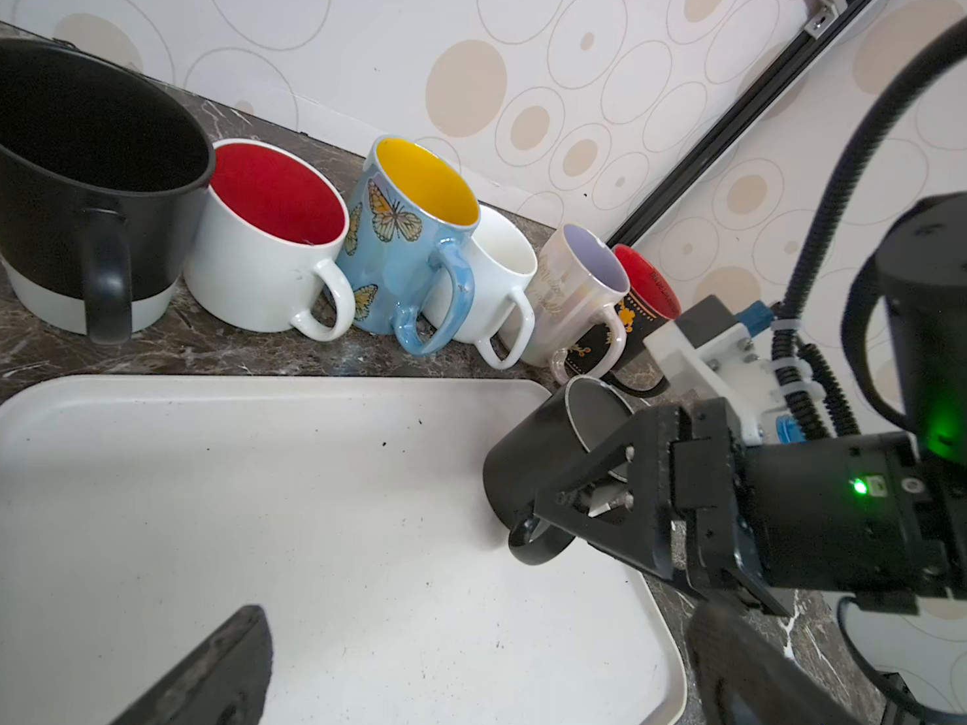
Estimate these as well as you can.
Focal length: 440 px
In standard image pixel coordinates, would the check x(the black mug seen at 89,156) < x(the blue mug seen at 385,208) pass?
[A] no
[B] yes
B
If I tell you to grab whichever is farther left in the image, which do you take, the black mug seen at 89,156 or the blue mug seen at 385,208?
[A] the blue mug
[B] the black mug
B
